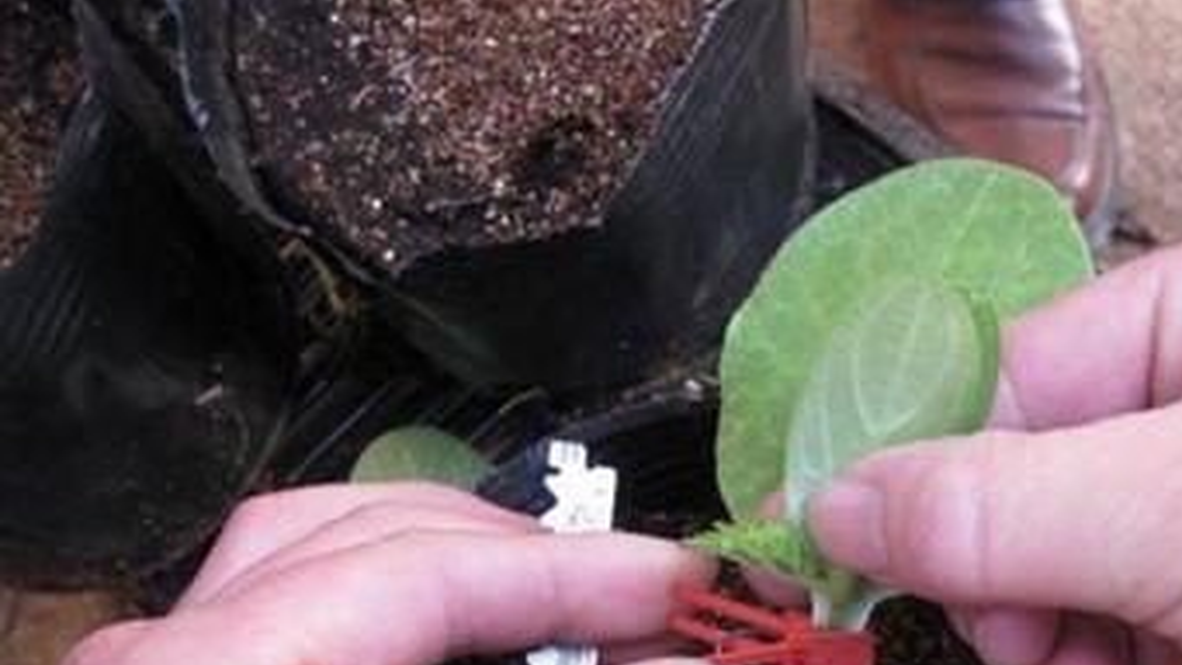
### please estimate depth for the red grafting clip at (778, 649)
Report lengths in metres.
0.437 m

### What's the camera's distance to the green leafy plant at (868, 382) (metres)?
0.423 m

